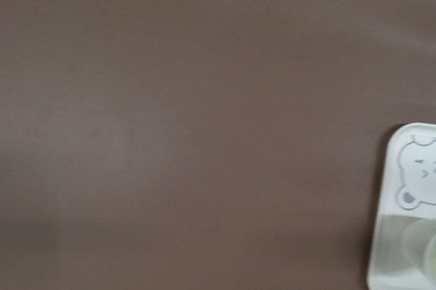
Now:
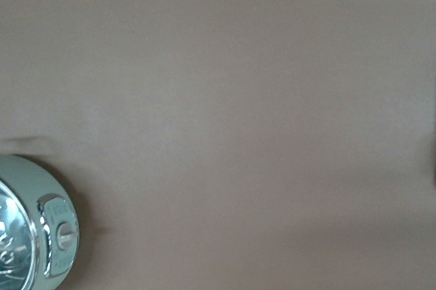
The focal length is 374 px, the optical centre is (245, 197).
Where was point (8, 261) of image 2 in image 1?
out of view
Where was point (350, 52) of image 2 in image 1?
[265, 96]
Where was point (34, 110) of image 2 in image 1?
out of view
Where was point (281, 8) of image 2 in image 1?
[180, 26]
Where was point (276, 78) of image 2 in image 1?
[163, 118]
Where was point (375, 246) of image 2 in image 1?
out of view
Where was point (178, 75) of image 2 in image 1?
[33, 98]
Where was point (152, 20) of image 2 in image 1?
[4, 19]
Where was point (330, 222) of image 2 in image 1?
out of view
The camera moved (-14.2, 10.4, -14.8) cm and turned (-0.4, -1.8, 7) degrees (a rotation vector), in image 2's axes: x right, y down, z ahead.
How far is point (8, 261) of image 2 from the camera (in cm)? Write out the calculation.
Same point in image 1: out of view, so can't triangulate
Estimated depth: about 56.1 cm
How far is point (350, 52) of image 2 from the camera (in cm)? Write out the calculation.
Same point in image 1: (265, 96)
Lens distortion: small
Corrected for the turn = (265, 96) rotated by (0.4, 1.8, -7) degrees = (264, 91)
Disparity in x = 264 - 350 = -86 px
Pixels from centre = 264 - 245 = 19 px
Depth = (focal length * move right - pixels from centre * move ahead) / disparity = (374 * (-14.2) - 19 * (-14.8)) / (-86) = (-5310.8 - (-281.2)) / (-86) = -5029.6 / (-86) = 58.5 cm
